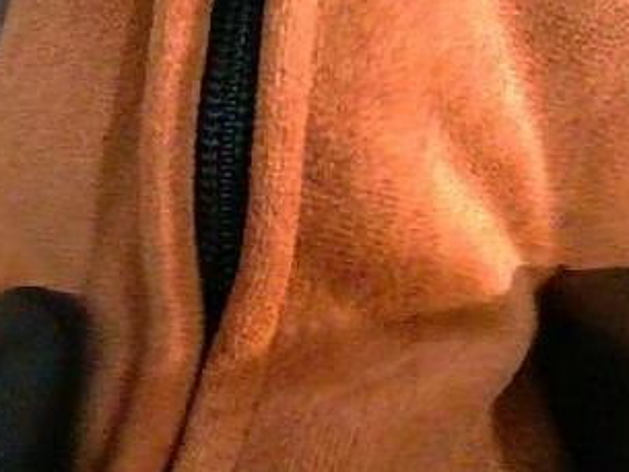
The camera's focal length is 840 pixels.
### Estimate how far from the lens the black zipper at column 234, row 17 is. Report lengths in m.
about 0.082 metres

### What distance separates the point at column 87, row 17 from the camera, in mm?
about 94 millimetres

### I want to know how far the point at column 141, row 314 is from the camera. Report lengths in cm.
about 8.4 centimetres

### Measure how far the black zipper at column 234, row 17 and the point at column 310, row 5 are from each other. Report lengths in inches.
about 0.3 inches

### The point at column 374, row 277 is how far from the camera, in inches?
about 3.4 inches

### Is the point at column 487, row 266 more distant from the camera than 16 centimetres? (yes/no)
no

